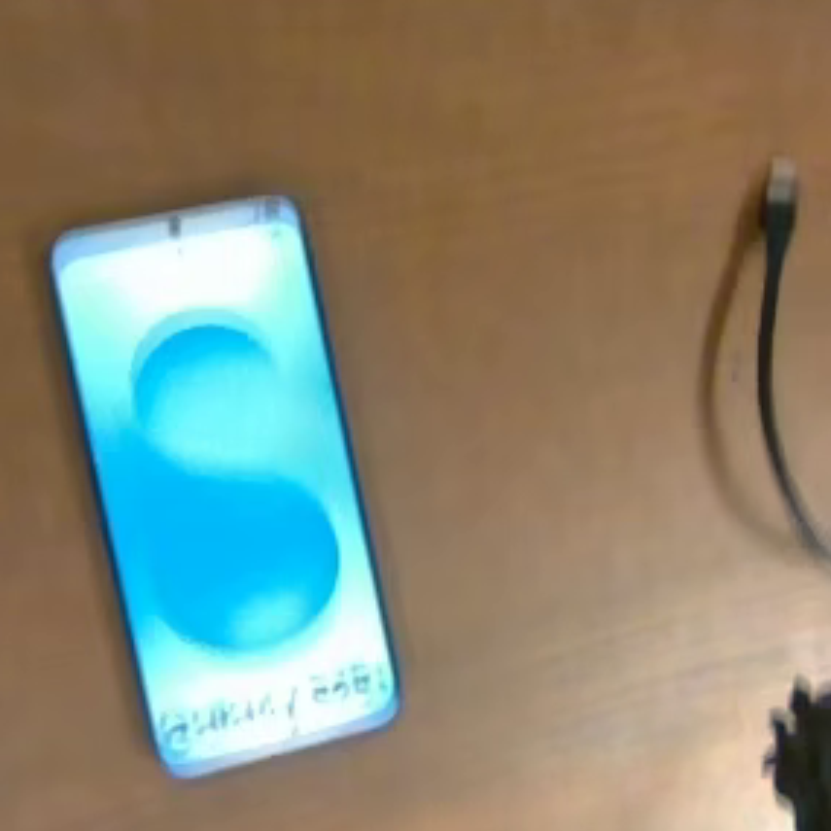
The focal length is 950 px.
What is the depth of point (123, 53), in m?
0.292
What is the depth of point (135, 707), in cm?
28.5
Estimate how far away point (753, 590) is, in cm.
32.2
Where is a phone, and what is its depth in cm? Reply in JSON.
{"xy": [185, 293], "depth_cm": 28.5}
